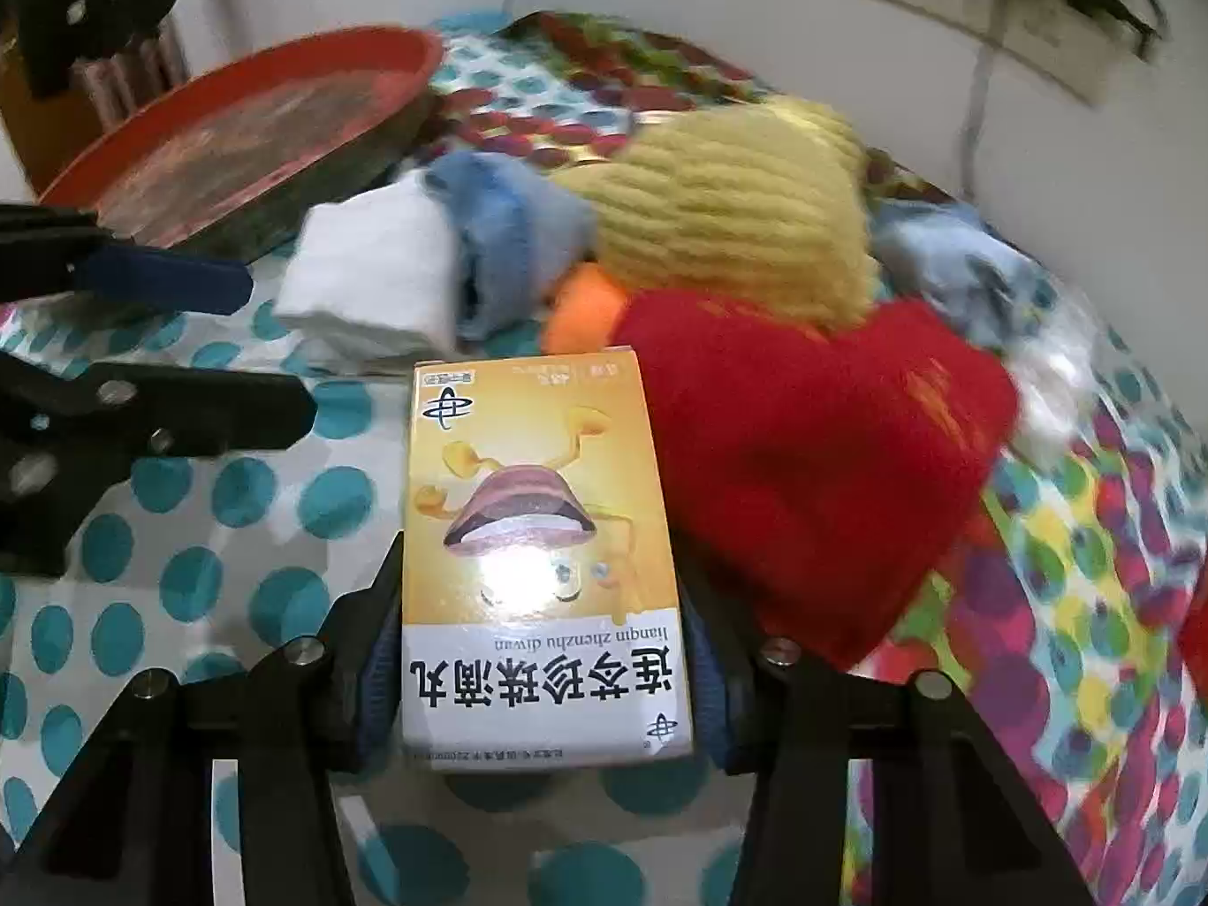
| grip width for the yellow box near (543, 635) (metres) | 0.049 |
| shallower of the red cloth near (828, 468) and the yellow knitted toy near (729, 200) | red cloth |
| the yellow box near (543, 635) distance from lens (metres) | 0.087 |
